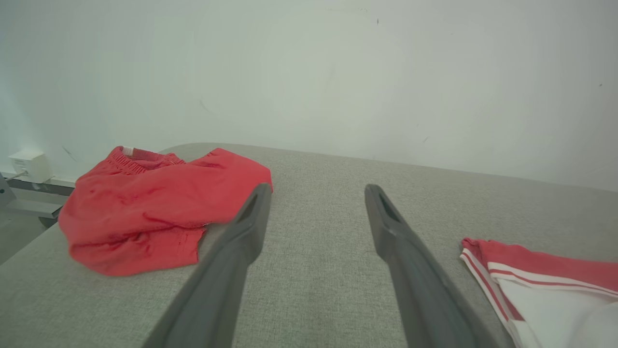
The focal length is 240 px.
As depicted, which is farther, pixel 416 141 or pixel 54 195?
pixel 54 195

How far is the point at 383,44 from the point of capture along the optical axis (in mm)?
501

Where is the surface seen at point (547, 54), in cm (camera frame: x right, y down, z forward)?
(53.0, -24.8, 48.3)

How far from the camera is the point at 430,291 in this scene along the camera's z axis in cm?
5.9

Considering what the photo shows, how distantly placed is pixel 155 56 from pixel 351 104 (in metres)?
0.48

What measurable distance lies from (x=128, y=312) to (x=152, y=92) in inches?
22.61

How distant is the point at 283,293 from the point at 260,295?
18 mm

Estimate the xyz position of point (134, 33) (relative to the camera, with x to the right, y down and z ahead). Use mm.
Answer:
(-402, -313, 530)

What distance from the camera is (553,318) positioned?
0.606 feet

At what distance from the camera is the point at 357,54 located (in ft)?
1.69

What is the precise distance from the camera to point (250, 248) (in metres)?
0.08

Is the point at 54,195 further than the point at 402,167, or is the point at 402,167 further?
the point at 54,195

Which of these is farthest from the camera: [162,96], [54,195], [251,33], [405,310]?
[54,195]

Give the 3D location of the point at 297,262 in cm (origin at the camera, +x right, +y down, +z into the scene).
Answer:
(-0.9, 8.9, 21.7)

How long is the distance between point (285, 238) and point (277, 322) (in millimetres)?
79

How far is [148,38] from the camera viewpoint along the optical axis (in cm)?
53.3

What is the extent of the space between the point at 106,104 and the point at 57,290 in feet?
1.99

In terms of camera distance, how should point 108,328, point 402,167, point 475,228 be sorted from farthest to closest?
point 402,167
point 475,228
point 108,328

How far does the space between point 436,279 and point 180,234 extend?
0.22 m

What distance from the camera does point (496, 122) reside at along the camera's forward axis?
558 mm

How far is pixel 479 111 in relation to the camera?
55.0 cm

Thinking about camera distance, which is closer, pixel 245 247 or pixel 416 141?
pixel 245 247

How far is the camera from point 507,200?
0.34 metres
